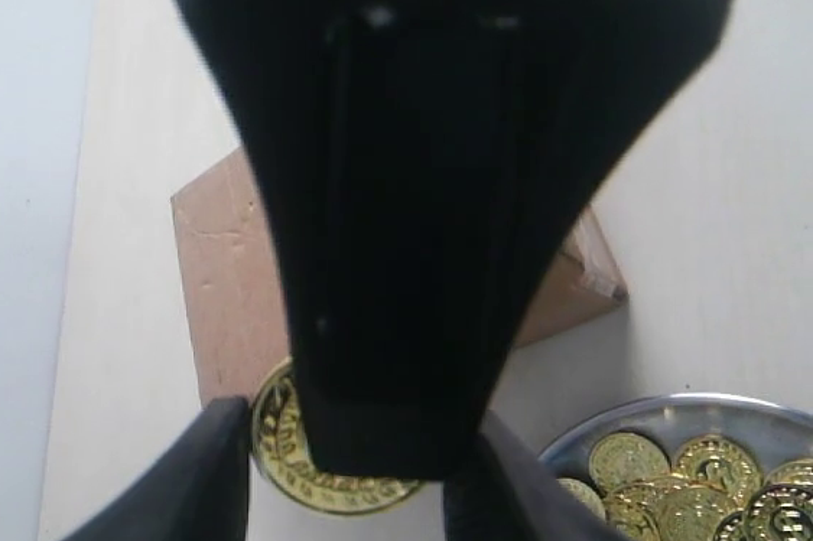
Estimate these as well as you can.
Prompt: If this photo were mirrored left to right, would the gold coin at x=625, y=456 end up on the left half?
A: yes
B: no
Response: A

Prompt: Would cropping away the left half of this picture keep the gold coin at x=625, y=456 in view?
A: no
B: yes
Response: B

